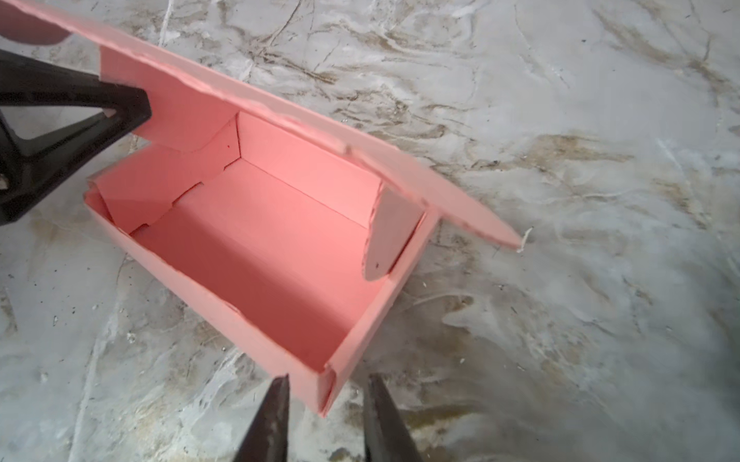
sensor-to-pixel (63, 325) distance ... 0.199 metres
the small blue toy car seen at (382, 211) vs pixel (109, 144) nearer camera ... no small blue toy car in this image
